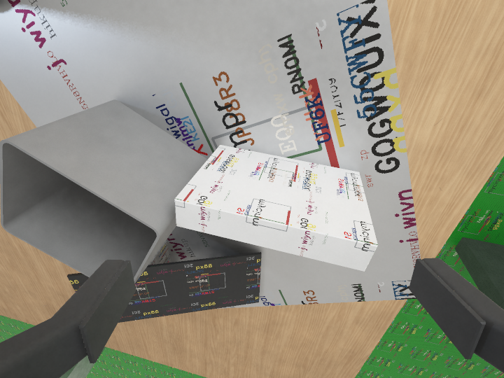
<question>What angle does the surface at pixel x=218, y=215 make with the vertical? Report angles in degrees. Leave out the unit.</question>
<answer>90</answer>
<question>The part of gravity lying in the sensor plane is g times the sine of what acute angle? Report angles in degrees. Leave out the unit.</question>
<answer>34</answer>
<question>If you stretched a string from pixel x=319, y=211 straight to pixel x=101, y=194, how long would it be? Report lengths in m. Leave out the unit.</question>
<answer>0.17</answer>
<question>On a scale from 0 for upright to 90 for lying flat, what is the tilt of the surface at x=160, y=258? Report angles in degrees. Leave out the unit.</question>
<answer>0</answer>
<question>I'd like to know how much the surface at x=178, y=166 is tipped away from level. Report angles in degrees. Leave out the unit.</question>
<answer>90</answer>
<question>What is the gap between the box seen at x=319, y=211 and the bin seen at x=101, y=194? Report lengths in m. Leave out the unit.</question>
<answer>0.01</answer>
